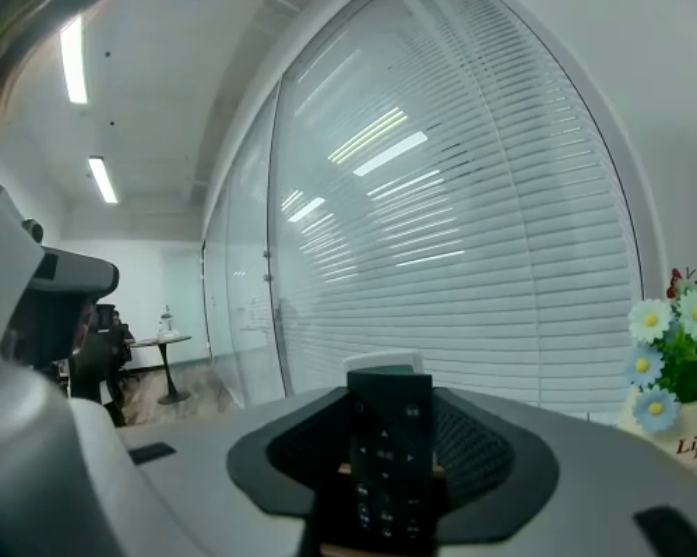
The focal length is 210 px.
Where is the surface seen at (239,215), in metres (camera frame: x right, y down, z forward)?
(-0.770, -0.436, 1.425)

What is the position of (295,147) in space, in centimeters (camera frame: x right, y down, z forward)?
(-23.1, -53.1, 79.8)

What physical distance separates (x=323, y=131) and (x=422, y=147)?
0.426 m

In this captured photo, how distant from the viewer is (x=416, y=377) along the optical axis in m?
0.089

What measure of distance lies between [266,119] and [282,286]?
3.676ft

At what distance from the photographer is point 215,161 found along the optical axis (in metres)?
3.061

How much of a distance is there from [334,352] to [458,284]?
0.421m

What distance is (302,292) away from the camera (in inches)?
28.96

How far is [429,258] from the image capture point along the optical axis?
1.231 ft

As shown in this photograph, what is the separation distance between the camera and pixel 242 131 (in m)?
1.660

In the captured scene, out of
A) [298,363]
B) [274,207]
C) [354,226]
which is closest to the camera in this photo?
[354,226]

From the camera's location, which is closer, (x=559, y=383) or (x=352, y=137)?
(x=559, y=383)

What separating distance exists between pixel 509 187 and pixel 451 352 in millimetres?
303

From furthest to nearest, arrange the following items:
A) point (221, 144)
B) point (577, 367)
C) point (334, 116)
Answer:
1. point (221, 144)
2. point (334, 116)
3. point (577, 367)

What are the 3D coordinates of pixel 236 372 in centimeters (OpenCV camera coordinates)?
(-102.8, 81.9, 175.7)

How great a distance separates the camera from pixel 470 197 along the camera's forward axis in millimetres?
310

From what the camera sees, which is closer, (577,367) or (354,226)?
(577,367)

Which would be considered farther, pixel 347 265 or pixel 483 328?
pixel 347 265

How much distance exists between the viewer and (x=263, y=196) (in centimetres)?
103.5

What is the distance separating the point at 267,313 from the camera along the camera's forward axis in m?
0.978

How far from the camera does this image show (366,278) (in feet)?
1.648

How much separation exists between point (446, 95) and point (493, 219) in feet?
0.956

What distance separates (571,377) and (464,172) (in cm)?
38.4
